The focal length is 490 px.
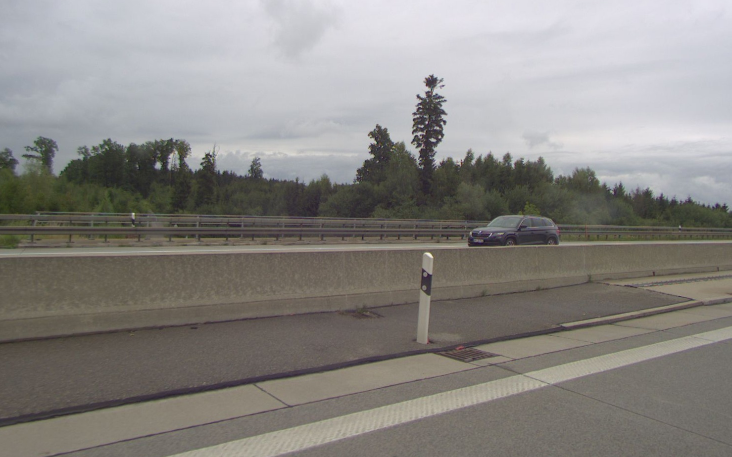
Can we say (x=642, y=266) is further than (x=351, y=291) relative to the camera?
Yes

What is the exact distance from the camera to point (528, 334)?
6.66 m

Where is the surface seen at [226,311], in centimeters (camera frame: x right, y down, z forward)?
(-190, 109, 653)

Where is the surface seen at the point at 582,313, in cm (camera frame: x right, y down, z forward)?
(340, 129, 803)

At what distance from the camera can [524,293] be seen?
9.65m

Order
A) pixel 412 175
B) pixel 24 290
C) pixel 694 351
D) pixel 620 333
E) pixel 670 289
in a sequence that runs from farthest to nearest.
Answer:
pixel 412 175 > pixel 670 289 > pixel 620 333 > pixel 694 351 > pixel 24 290

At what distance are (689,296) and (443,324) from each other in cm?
599

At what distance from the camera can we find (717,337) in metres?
6.86

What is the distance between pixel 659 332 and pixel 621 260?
20.5 ft

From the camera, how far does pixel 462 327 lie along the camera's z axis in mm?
6665

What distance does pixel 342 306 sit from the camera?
7678mm

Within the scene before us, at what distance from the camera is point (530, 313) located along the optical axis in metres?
7.88

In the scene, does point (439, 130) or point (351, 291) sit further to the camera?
point (439, 130)

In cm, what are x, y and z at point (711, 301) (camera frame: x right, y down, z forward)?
(652, 133, 984)

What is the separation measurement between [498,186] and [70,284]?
257 feet

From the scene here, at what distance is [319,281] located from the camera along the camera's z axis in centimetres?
751

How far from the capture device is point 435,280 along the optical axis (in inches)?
353

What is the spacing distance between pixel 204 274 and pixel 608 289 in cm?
796

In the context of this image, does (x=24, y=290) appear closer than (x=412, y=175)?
Yes

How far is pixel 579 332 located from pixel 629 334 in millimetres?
600

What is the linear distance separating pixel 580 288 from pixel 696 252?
7.39 m

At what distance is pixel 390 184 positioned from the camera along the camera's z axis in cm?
7457

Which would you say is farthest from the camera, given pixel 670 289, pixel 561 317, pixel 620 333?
pixel 670 289
